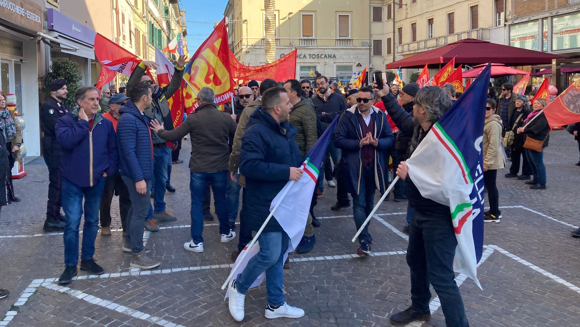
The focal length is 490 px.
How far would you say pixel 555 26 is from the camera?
1040 inches

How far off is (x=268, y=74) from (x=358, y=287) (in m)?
8.71

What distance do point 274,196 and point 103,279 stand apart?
215 cm

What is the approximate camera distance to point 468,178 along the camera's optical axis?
3.37 meters

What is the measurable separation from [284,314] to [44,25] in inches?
470

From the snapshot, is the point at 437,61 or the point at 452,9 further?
the point at 452,9

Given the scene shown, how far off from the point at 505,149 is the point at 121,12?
1767 cm

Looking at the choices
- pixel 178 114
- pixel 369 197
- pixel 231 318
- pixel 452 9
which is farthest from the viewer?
pixel 452 9

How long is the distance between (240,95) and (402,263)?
3372mm

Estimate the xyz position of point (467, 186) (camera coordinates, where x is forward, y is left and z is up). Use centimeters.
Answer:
(335, -120, -16)

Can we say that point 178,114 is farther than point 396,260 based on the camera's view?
Yes

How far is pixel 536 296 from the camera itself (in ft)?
14.4

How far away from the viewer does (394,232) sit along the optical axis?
6.46m

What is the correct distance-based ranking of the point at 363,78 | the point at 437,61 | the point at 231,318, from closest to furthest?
the point at 231,318
the point at 437,61
the point at 363,78

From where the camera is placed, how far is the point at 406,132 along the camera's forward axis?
5.36 meters

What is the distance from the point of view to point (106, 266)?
525cm

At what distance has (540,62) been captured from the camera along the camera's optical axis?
1212 cm

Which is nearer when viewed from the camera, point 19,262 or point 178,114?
point 19,262

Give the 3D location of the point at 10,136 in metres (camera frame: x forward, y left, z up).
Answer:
(7.25, 4.10, 0.39)

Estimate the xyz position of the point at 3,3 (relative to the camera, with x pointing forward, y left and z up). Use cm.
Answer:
(994, 576, 322)

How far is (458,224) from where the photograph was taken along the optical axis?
3.33 metres

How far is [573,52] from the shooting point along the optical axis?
25.6m

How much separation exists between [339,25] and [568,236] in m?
42.9
